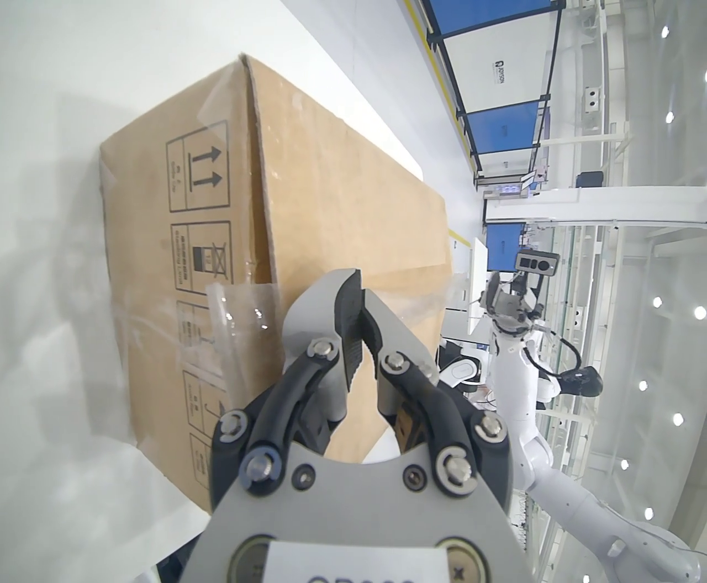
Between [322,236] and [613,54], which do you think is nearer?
[322,236]

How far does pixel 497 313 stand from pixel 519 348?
9.3 cm

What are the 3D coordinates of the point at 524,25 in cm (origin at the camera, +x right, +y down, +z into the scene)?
(142.8, -233.7, 207.5)

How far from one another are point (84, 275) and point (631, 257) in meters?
6.69

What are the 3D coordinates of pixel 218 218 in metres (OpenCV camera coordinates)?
(-0.059, -0.030, 0.107)

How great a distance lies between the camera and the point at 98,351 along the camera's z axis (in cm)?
18.2

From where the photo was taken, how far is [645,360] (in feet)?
13.93

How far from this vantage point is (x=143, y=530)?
0.21 metres

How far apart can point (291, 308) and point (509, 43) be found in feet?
11.58

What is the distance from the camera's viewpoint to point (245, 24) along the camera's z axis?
0.807 ft

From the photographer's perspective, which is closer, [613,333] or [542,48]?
[542,48]

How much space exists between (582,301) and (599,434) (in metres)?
2.57

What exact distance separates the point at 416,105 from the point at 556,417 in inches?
250.78

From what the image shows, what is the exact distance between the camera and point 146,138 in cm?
13.0

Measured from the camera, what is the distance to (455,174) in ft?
12.25

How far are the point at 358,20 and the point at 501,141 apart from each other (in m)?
3.60

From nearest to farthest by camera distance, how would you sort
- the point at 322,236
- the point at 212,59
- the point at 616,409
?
the point at 322,236
the point at 212,59
the point at 616,409

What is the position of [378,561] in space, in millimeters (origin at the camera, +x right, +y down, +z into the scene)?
(3, 46, 42)

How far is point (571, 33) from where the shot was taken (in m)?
3.36

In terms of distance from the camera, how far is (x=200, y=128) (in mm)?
106

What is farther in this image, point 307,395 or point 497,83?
point 497,83

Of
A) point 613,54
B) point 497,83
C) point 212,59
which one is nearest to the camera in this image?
point 212,59

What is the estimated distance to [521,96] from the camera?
3013 mm
